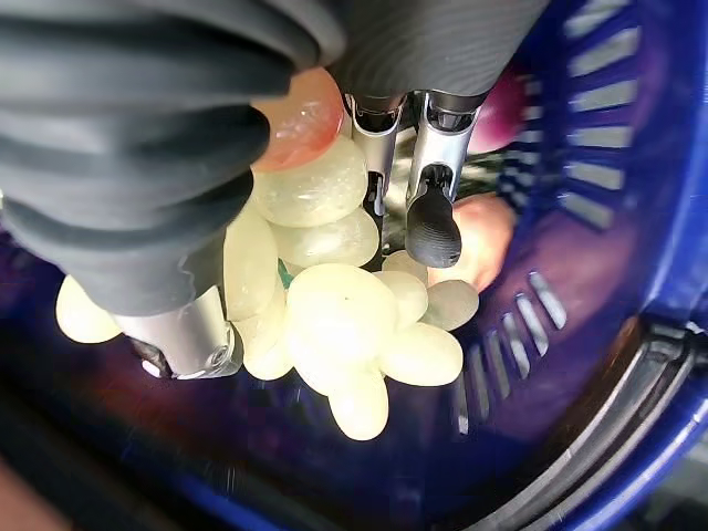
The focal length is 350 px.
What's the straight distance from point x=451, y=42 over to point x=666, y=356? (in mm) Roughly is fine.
Roughly 105 millimetres
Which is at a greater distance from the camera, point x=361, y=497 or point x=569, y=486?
Point x=361, y=497
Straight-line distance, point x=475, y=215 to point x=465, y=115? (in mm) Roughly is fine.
Roughly 161 millimetres
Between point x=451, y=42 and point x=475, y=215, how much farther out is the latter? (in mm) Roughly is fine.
Roughly 186 millimetres
